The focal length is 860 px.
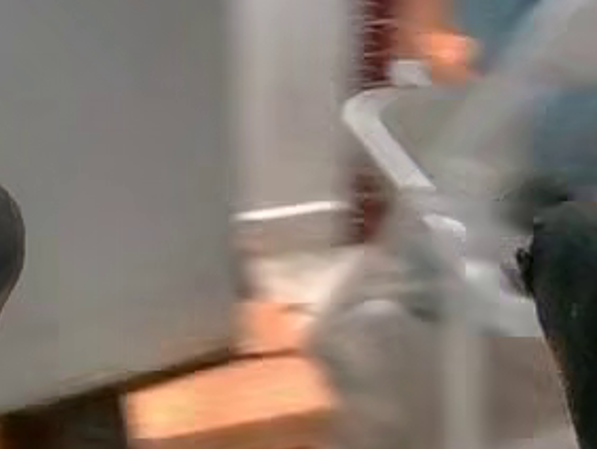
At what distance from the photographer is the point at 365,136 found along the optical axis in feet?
3.154

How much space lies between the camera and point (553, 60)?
0.618 meters

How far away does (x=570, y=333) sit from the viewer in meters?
0.098

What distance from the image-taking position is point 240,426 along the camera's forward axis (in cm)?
88.8

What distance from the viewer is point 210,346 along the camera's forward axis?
0.923 m

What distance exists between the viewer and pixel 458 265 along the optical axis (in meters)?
0.791

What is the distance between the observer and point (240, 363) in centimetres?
95.0

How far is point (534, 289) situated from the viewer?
110mm
